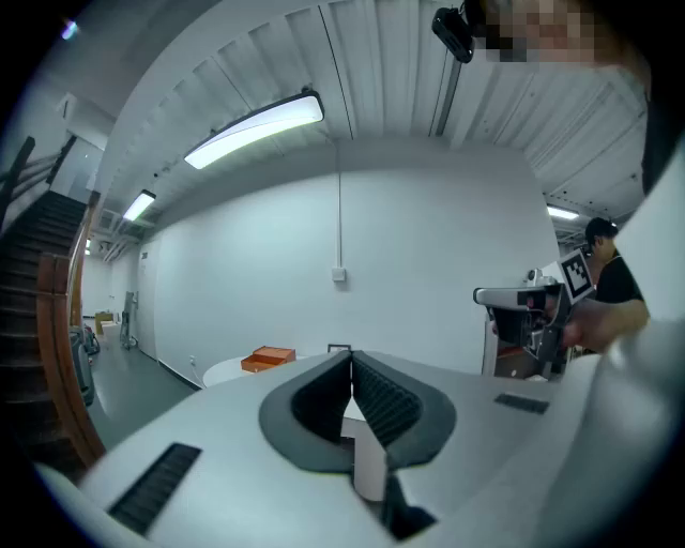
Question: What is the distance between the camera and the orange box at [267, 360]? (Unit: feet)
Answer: It's roughly 2.9 feet from the lens.

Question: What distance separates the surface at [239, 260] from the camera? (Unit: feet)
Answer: 4.3 feet, roughly.

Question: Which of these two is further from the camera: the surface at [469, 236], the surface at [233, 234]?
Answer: Probably the surface at [233, 234].

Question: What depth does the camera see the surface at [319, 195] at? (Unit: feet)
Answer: The camera is 4.1 feet from the surface at [319, 195].

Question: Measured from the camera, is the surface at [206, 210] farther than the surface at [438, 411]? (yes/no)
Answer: yes

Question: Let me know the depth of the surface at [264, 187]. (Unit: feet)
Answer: Its depth is about 4.5 feet.

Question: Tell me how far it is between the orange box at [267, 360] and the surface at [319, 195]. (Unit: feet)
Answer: Approximately 4.2 feet.

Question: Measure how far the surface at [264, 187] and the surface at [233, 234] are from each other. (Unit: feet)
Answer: Around 1.8 feet.

